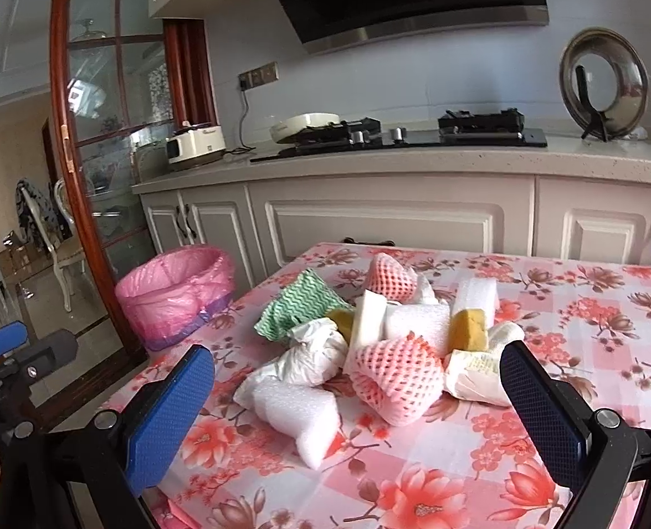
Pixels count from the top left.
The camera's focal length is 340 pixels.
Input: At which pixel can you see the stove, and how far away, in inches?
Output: <401, 138>, 28.7 inches
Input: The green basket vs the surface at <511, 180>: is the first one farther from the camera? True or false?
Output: No green basket in this image
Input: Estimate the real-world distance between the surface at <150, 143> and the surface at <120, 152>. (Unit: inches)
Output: 7.4
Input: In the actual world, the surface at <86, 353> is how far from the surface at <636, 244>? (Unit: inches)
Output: 94.3
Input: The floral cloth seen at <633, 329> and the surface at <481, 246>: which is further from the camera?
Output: surface at <481, 246>
